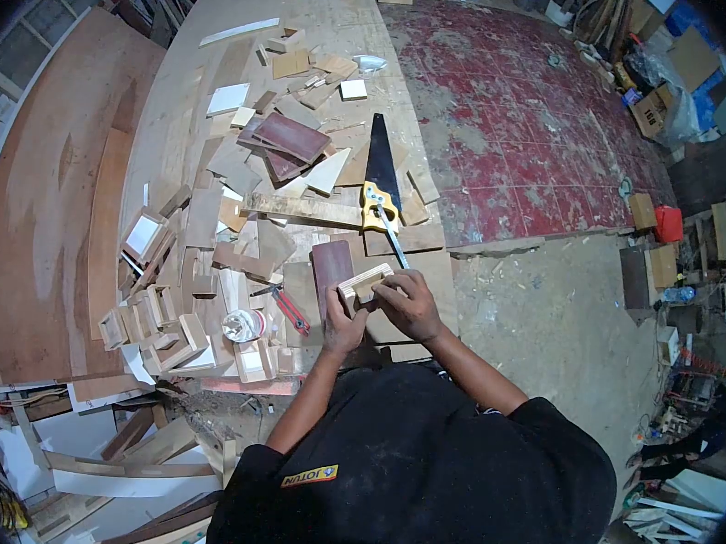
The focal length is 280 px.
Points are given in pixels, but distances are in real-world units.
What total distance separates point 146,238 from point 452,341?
81.8cm

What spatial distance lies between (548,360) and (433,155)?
1391 millimetres

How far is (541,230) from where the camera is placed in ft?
4.574

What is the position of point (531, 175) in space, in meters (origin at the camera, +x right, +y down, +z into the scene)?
(1.019, -0.590, 1.417)

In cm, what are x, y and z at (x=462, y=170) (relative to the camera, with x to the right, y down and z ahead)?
(54.2, -55.7, 141.4)

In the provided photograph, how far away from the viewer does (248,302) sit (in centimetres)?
72.7

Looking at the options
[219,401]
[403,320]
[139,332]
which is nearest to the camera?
[403,320]

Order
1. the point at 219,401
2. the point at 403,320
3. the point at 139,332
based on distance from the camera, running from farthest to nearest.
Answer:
1. the point at 219,401
2. the point at 139,332
3. the point at 403,320

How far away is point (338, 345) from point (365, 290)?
4.33 inches

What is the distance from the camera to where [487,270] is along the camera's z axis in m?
1.484

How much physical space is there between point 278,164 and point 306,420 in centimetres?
66.3

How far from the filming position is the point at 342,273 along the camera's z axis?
71.8 cm

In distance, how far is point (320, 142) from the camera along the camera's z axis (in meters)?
0.700

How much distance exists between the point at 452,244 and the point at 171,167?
1286mm

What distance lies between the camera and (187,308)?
707mm

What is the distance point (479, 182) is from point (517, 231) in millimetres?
342

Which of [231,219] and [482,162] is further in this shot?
[482,162]

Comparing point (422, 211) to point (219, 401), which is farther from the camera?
point (219, 401)

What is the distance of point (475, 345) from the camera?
1460 mm

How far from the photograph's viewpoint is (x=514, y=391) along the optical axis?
0.418 metres

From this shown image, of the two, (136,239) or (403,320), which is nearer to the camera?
(403,320)

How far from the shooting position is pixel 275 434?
42.1cm

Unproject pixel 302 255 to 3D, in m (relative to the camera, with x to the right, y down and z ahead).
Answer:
(-0.163, -0.047, 0.760)
